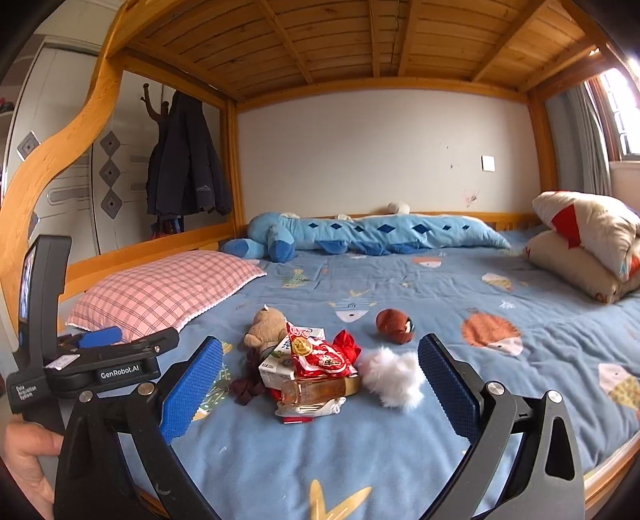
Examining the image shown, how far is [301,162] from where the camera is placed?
1.34 meters

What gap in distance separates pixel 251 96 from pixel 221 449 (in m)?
1.68

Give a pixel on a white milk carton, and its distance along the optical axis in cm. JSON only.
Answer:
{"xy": [280, 362], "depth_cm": 30.7}

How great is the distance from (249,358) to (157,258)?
70.3 centimetres

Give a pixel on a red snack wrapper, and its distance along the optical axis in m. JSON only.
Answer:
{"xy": [320, 356], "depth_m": 0.287}

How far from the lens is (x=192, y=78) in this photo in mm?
834

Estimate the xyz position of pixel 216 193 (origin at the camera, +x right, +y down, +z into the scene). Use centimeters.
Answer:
(-55.6, -40.9, 120.2)

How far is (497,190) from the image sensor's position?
3.755 ft

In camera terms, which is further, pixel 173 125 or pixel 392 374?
pixel 173 125

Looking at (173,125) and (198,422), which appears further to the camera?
(173,125)

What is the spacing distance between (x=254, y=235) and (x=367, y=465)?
3.838 feet

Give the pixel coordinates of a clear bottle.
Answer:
(320,389)

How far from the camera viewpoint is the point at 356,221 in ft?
4.04

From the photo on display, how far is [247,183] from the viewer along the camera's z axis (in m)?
1.42

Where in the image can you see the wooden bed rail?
(608, 472)

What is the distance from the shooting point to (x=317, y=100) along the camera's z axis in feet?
4.00

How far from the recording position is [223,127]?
1.25m

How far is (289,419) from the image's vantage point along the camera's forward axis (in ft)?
0.87

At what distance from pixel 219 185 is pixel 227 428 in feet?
4.07

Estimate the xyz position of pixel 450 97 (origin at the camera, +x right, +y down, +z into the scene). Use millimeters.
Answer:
(794, -1036, 1052)
